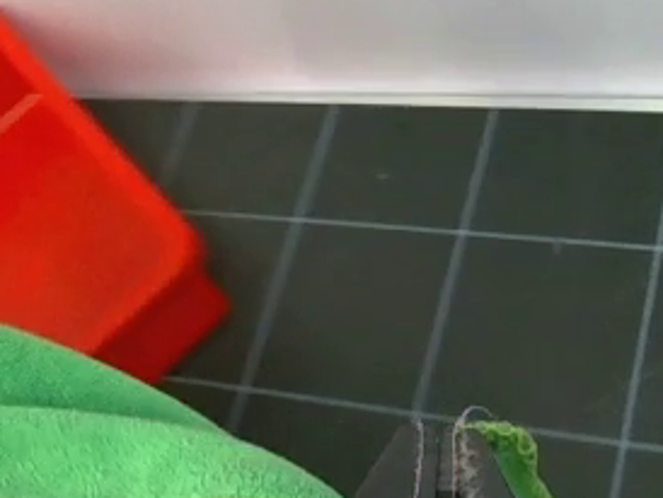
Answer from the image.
Question: Is distance camera to pixel column 8, row 136 smaller than 100 cm? (Y/N)
Answer: Y

Question: Is pixel column 39, row 371 nearer to the camera than pixel column 187, row 182, or the other way round?
Answer: pixel column 39, row 371

Question: How far does pixel column 480, row 286 lie from the point of view of this shot? Report lengths in centimeters. Digits only.
Answer: 51.2

